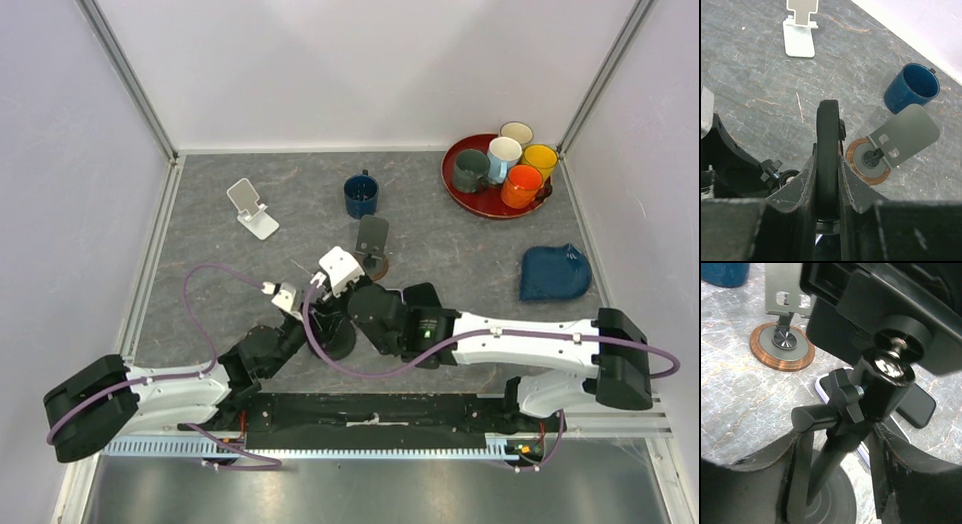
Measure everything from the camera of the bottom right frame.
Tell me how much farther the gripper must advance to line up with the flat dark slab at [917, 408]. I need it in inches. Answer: About 4.7 inches.
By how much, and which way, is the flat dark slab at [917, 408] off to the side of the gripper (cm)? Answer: Right by 12.1 centimetres.
